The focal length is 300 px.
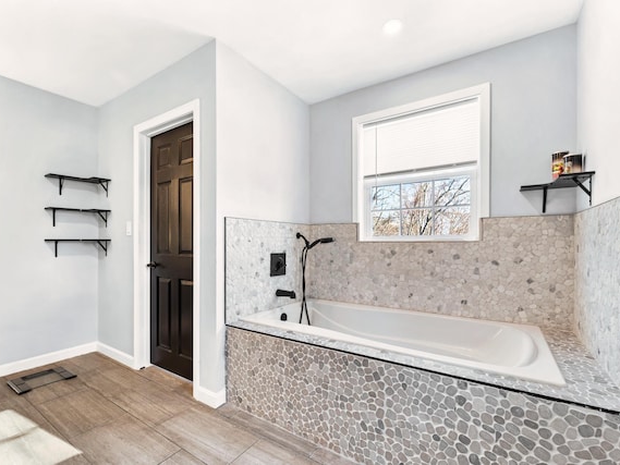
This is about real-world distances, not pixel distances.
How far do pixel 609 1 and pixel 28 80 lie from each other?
13.3 ft

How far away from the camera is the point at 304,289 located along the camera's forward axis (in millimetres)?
2713

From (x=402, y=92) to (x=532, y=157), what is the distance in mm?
1115

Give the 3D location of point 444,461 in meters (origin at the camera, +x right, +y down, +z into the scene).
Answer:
(0.58, 0.98, 1.29)

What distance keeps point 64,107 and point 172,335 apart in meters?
2.45

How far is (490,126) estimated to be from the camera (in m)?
2.13

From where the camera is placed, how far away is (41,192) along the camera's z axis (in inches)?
113

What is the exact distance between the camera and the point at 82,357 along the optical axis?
301cm

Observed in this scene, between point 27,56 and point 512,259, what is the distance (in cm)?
385

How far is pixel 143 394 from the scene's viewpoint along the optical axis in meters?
2.28

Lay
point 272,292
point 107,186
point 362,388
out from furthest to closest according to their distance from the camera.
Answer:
point 107,186 > point 272,292 > point 362,388

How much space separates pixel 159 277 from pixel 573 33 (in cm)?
357

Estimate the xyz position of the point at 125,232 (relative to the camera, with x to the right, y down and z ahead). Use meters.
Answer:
(-1.71, 0.00, 2.90)

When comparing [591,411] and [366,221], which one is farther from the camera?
[366,221]

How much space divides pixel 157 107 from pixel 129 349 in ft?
7.08

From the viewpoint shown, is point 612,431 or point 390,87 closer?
point 612,431

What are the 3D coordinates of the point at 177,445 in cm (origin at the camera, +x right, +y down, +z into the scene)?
(-73, 118, 171)

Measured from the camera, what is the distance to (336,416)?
1612 millimetres

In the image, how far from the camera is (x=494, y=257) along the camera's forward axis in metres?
2.09

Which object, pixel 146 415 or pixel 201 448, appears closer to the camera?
pixel 201 448

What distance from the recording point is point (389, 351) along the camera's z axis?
1.56 meters

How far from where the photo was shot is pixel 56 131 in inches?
117

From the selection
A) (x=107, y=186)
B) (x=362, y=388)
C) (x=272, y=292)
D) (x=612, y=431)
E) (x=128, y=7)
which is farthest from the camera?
(x=107, y=186)
